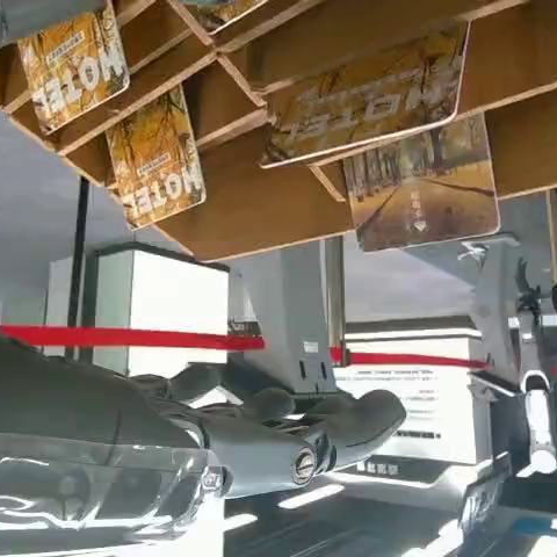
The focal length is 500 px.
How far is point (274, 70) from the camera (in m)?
0.160
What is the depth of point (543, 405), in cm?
177.6
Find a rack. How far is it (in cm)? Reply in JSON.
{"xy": [253, 209], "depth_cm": 23.8}
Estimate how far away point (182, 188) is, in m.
0.201
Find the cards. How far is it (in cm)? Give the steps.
Position in the image: (385, 94)
Edge pixels: (273, 132), (461, 71)
Apparent size = √((461 - 273)² + (132 - 71)²) = 198 px
Real size ≈ 5.3 cm
Distance from the camera = focal length · real size / apparent size = 500 · 5.3 / 198 = 13.4 cm
